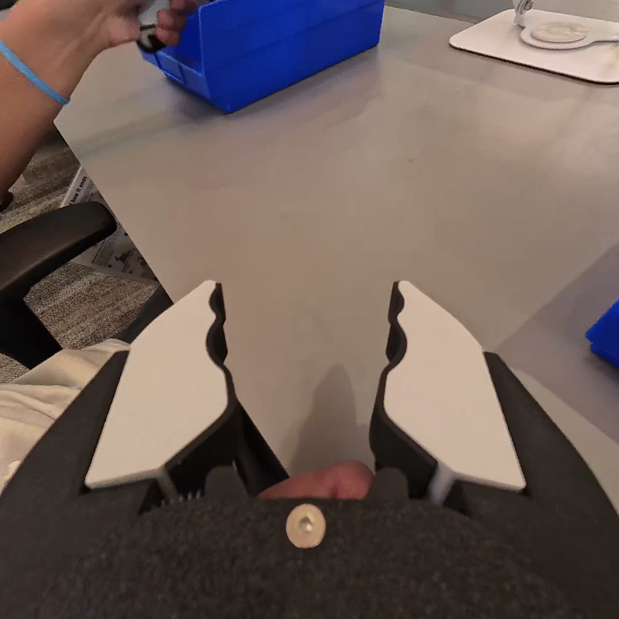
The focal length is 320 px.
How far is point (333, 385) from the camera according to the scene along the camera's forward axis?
18.6 centimetres

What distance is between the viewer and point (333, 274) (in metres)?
0.232

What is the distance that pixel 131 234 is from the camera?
281mm

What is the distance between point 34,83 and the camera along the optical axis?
0.965ft

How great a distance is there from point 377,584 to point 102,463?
0.173 feet

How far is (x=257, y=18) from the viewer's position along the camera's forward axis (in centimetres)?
33.5

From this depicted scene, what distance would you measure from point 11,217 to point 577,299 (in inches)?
87.66

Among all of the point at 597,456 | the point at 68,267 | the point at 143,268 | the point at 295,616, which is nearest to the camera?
the point at 295,616

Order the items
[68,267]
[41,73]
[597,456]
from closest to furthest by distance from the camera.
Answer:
[597,456]
[41,73]
[68,267]

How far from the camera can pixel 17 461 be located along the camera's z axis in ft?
0.701

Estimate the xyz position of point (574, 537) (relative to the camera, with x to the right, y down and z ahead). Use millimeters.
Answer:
(43, 37, 52)

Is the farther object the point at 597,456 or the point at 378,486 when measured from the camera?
the point at 597,456

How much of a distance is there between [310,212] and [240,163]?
4.37 inches

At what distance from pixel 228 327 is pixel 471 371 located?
165 mm

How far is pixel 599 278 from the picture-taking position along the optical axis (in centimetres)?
20.7

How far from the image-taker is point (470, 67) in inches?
15.56

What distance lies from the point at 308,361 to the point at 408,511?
0.146 metres

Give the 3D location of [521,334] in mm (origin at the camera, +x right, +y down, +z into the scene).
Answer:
(128, 15, 192)

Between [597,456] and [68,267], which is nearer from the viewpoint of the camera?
[597,456]

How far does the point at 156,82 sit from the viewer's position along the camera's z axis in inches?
18.47

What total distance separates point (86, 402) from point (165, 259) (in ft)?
0.674

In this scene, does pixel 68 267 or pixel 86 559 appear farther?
pixel 68 267

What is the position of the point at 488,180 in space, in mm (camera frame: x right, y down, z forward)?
(154, -112, 273)
